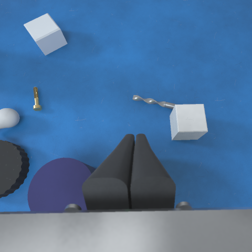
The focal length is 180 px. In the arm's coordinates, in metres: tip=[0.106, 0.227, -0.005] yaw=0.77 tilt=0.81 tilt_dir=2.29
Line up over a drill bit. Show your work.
Drill bit: at (154, 102)
Where the gripper would land if lowered straight down: (135, 155)
Error right in the picture ≈ 0.025 m
Error up in the picture ≈ 0.076 m
Picture right, in the arm's axes = (cos(yaw), sin(yaw)) = (cos(0.77), sin(0.77)) = (0.718, 0.696)
Picture up, in the arm's axes = (-sin(yaw), cos(yaw)) = (-0.696, 0.718)
Move = error right × picture right + error up × picture up = 0.025 × (0.718, 0.696) + 0.076 × (-0.696, 0.718) = (-0.035, 0.072) m
Target = tip + move = (0.106, 0.227) + (-0.035, 0.072) = (0.071, 0.299) m
Length of the move = √((-0.035)² + 0.072²) = 0.080 m
Lined up to begin with (within 0.02 m)? 0.080 ≥ 0.02, so no
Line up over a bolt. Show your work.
Bolt: at (37, 102)
Where the gripper would land if lowered straight down: (135, 155)
Error right in the picture ≈ -0.121 m
Error up in the picture ≈ 0.076 m
Picture right, in the arm's axes = (cos(yaw), sin(yaw)) = (cos(0.77), sin(0.77)) = (0.718, 0.696)
Picture up, in the arm's axes = (-sin(yaw), cos(yaw)) = (-0.696, 0.718)
Move = error right × picture right + error up × picture up = -0.121 × (0.718, 0.696) + 0.076 × (-0.696, 0.718) = (-0.140, -0.030) m
Target = tip + move = (0.106, 0.227) + (-0.140, -0.030) = (-0.034, 0.197) m
Length of the move = √((-0.140)² + (-0.030)²) = 0.143 m
Lined up to begin with (within 0.02 m)? 0.143 ≥ 0.02, so no
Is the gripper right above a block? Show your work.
Block: at (188, 122)
Where the gripper would land if lowered straight down: (135, 155)
Error right in the picture ≈ 0.056 m
Error up in the picture ≈ 0.038 m
Picture right, in the arm's axes = (cos(yaw), sin(yaw)) = (cos(0.77), sin(0.77)) = (0.718, 0.696)
Picture up, in the arm's axes = (-sin(yaw), cos(yaw)) = (-0.696, 0.718)
Move = error right × picture right + error up × picture up = 0.056 × (0.718, 0.696) + 0.038 × (-0.696, 0.718) = (0.014, 0.066) m
Target = tip + move = (0.106, 0.227) + (0.014, 0.066) = (0.120, 0.293) m
Length of the move = √(0.014² + 0.066²) = 0.067 m
Lined up (within 0.02 m)? 0.067 ≥ 0.02, so no
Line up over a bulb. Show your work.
Bulb: at (2, 121)
Where the gripper would land if lowered straight down: (135, 155)
Error right in the picture ≈ -0.148 m
Error up in the picture ≈ 0.046 m
Picture right, in the arm's axes = (cos(yaw), sin(yaw)) = (cos(0.77), sin(0.77)) = (0.718, 0.696)
Picture up, in the arm's axes = (-sin(yaw), cos(yaw)) = (-0.696, 0.718)
Move = error right × picture right + error up × picture up = -0.148 × (0.718, 0.696) + 0.046 × (-0.696, 0.718) = (-0.138, -0.070) m
Target = tip + move = (0.106, 0.227) + (-0.138, -0.070) = (-0.032, 0.157) m
Length of the move = √((-0.138)² + (-0.070)²) = 0.155 m
Lined up to begin with (within 0.02 m)? 0.155 ≥ 0.02, so no
